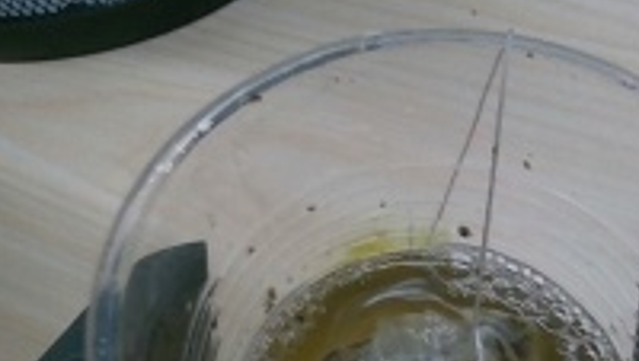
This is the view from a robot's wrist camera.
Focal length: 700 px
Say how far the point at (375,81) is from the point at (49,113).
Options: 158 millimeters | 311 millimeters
158 millimeters
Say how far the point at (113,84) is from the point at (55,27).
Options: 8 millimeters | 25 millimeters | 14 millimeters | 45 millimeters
25 millimeters
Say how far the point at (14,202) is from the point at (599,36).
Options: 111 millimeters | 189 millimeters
189 millimeters
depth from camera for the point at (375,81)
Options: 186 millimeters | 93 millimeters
93 millimeters
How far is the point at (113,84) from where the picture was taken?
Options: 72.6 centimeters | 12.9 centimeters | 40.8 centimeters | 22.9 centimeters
22.9 centimeters
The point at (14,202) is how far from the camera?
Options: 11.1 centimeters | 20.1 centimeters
20.1 centimeters
